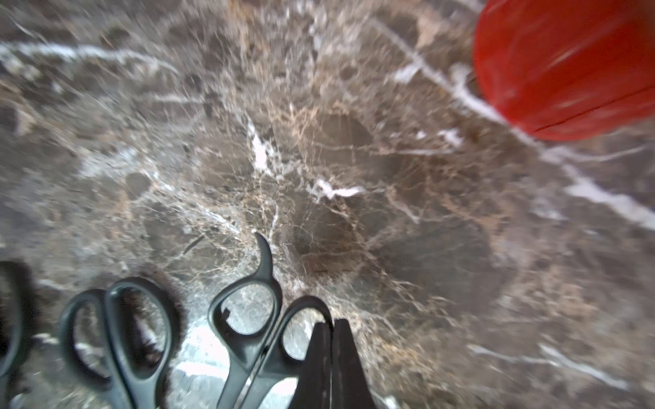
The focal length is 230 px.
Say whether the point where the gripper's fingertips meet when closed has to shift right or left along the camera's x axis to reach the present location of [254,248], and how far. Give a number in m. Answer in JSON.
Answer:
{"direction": "left", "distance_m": 0.047}

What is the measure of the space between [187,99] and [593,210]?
0.24 meters

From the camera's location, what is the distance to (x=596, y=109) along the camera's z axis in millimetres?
100

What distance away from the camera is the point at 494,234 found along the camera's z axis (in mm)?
127

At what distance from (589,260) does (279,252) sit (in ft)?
0.56

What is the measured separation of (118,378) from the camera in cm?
13.3

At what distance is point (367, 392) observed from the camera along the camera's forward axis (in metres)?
0.06

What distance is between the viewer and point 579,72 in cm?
9.5

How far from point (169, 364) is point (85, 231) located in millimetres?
94

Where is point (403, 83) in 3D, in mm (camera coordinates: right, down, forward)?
(45, -64, 130)

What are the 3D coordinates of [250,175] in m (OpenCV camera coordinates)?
(-0.044, -0.016, 0.136)

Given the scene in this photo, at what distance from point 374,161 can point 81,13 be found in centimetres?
20.2

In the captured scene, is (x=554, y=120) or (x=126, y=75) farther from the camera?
(x=126, y=75)

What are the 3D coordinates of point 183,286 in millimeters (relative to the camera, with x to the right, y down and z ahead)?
(-86, 47, 140)

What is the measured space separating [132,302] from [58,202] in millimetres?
76

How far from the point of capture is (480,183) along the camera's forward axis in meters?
0.13

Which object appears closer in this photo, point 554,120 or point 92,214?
point 554,120

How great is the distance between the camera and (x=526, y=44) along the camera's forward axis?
0.347ft

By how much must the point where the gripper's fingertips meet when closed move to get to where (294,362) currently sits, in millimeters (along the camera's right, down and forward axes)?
(-18, 12, 4)

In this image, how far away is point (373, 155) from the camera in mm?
131

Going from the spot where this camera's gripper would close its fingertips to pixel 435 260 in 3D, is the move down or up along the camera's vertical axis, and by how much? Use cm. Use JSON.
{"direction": "up", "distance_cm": 2.2}

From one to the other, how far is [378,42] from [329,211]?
94mm

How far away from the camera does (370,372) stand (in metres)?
0.13

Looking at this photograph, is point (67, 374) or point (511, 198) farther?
point (67, 374)

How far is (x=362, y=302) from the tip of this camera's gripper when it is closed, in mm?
41
